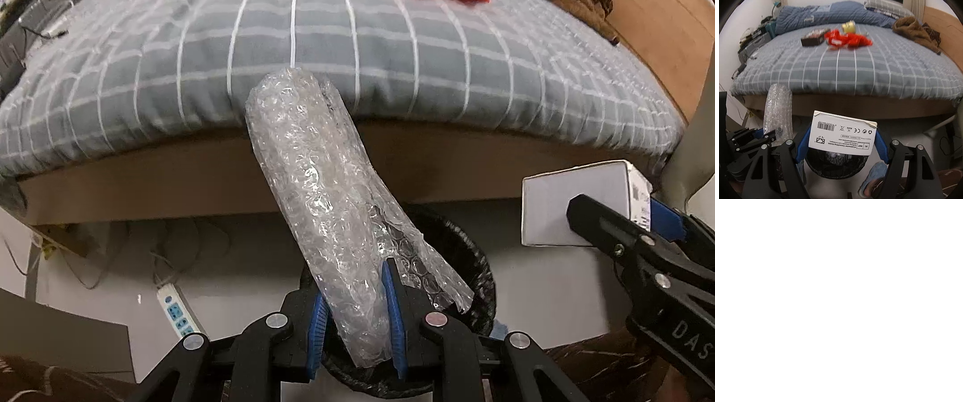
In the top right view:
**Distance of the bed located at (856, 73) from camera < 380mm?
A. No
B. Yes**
B

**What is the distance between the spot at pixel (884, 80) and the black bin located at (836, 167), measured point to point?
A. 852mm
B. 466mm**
B

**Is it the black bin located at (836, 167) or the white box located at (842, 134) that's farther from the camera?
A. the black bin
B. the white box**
A

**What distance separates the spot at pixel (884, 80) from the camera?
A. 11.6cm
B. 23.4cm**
B

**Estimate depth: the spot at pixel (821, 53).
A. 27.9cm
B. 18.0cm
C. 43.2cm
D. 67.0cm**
A

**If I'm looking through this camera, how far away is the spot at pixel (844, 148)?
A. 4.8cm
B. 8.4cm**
B

